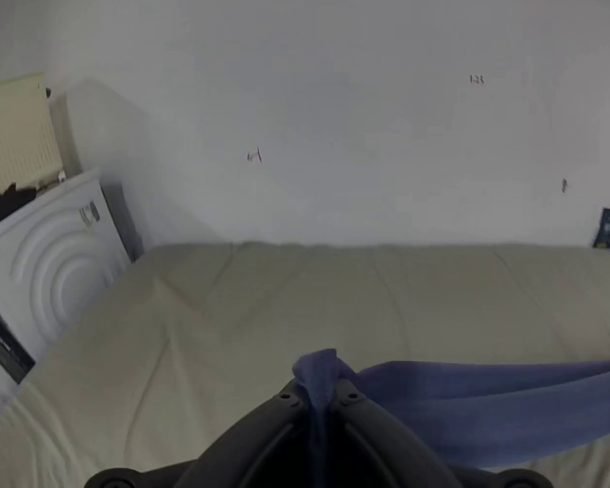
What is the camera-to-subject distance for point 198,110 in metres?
0.777

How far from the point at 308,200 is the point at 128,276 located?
0.609 m

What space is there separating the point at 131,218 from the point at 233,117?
2.186 feet

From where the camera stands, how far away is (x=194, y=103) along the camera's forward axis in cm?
76.7

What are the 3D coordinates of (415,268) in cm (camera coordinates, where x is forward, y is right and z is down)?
(62.9, 26.5, 5.6)

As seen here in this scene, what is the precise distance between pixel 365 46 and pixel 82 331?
1025mm

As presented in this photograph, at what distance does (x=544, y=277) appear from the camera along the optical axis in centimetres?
51.3

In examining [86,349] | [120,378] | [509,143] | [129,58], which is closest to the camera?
[120,378]

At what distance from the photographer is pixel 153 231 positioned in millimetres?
1057

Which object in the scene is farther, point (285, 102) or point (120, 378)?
point (285, 102)

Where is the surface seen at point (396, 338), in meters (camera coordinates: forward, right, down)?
(0.447, 0.159, 0.164)

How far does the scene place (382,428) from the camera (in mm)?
67

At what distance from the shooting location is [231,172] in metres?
0.856

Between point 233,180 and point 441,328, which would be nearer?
point 441,328

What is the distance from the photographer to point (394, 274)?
615mm

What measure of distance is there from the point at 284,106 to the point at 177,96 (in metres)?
0.369

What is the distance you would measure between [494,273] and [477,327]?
21.1 centimetres

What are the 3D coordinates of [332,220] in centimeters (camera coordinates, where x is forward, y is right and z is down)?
(85.2, 8.5, -7.4)

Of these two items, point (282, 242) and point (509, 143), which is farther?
point (282, 242)

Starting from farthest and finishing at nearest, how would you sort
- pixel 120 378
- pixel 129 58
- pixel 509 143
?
pixel 129 58 → pixel 509 143 → pixel 120 378

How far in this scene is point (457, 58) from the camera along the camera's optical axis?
0.544 meters

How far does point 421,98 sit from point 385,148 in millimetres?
172

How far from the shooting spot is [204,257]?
796 mm
